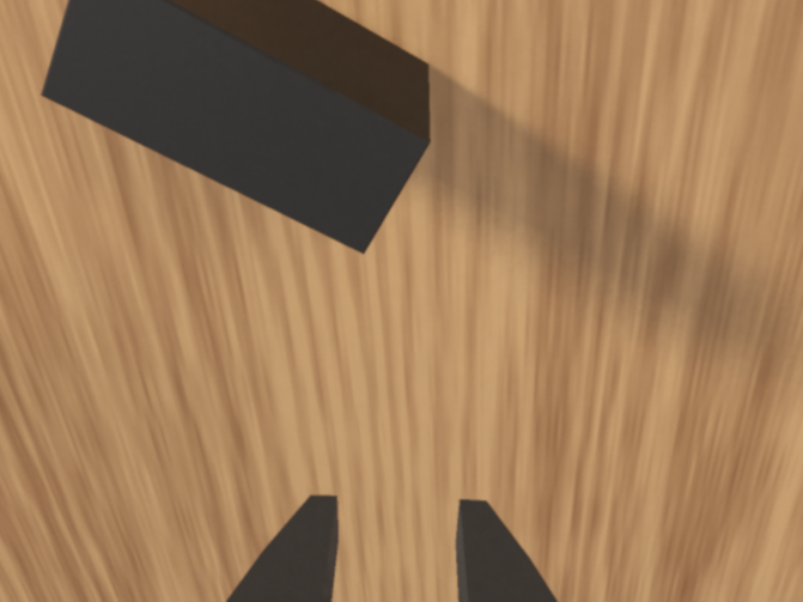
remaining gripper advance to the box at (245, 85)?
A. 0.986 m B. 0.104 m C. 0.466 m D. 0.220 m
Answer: B
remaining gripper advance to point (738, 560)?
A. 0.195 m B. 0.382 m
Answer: A
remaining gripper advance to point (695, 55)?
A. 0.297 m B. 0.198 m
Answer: B
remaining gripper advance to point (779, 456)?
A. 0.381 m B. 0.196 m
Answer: B
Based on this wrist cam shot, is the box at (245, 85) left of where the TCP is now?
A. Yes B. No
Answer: A
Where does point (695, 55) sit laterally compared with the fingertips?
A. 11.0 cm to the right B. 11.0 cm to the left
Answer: A
